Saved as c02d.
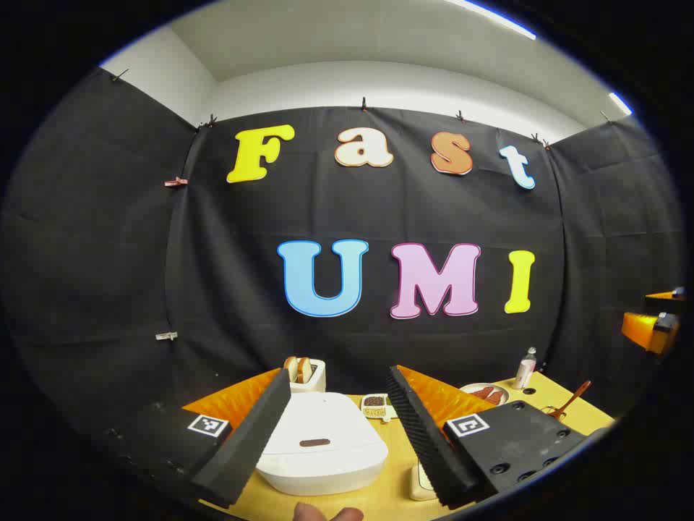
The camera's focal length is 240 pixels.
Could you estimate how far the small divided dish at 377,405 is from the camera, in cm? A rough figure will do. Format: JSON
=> {"value_cm": 63}
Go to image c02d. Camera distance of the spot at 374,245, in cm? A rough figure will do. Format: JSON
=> {"value_cm": 82}
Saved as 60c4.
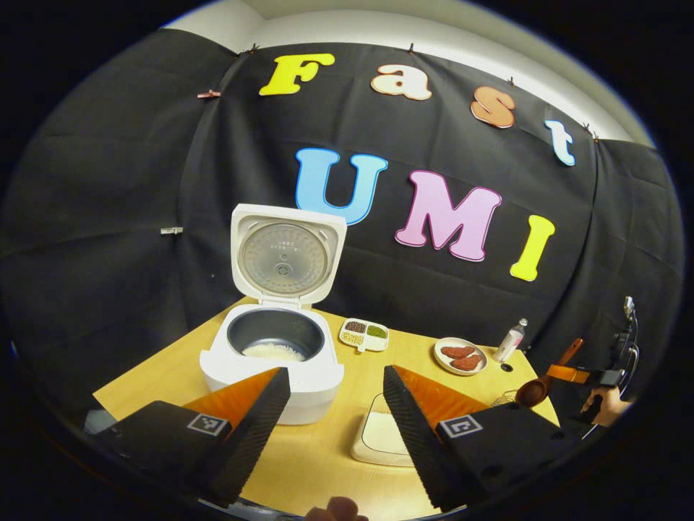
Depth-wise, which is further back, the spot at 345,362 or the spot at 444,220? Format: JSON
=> {"value": "spot at 444,220"}
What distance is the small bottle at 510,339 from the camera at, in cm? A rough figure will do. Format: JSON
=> {"value_cm": 63}
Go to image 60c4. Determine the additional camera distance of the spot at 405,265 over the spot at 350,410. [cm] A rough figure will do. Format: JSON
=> {"value_cm": 41}
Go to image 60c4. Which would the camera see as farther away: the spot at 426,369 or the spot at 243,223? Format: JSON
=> {"value": "spot at 426,369"}
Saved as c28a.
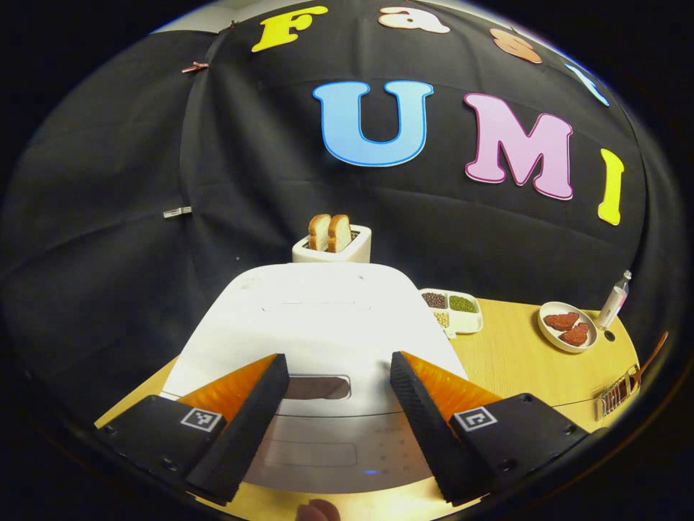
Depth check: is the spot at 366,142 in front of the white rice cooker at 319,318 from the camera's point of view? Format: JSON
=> {"value": false}
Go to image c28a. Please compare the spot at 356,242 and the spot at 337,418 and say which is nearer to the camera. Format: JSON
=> {"value": "spot at 337,418"}
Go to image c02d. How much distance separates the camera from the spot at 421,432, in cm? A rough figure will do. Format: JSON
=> {"value_cm": 7}
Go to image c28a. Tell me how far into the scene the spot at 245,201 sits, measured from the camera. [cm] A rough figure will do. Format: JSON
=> {"value_cm": 67}
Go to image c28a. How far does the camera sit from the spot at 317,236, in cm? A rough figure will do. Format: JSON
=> {"value_cm": 46}
